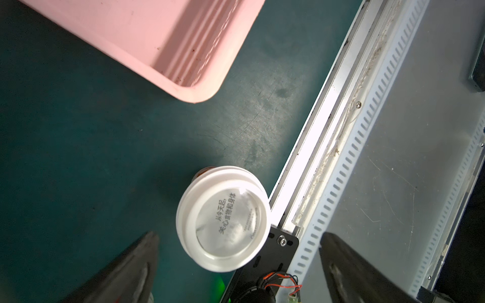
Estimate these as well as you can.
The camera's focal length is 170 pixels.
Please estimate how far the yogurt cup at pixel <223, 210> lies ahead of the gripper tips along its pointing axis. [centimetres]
Approximately 2.7 centimetres
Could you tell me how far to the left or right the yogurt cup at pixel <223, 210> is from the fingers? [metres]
Left by 0.012 metres
